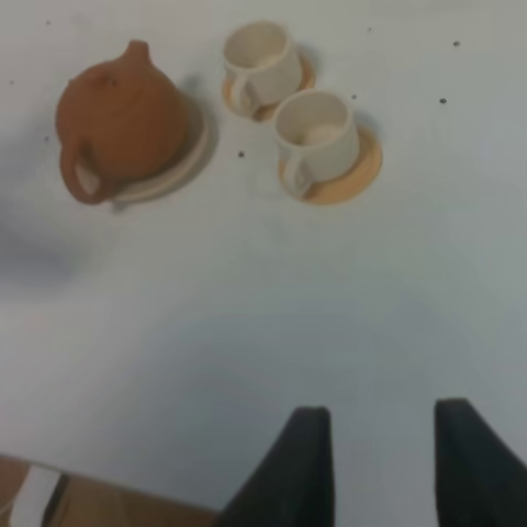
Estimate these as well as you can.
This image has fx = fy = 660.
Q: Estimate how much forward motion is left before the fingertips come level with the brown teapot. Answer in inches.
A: 14.0 in
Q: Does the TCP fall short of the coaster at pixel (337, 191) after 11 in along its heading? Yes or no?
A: yes
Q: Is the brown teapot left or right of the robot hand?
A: left
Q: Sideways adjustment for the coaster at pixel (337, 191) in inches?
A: left by 0.5 in
